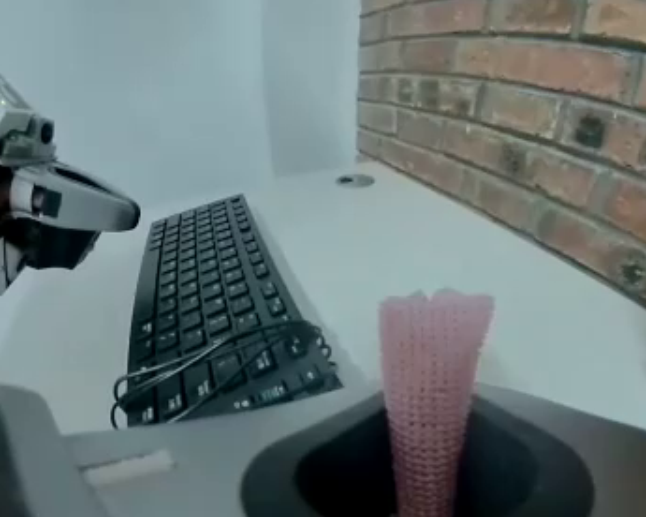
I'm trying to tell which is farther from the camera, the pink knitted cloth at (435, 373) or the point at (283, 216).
The point at (283, 216).

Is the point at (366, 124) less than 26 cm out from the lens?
No.

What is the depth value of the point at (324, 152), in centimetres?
65.4 cm.

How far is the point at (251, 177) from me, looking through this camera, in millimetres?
649 mm.

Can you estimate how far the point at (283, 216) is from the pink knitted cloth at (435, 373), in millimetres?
354 mm.

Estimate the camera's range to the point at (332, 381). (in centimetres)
15.5 cm.

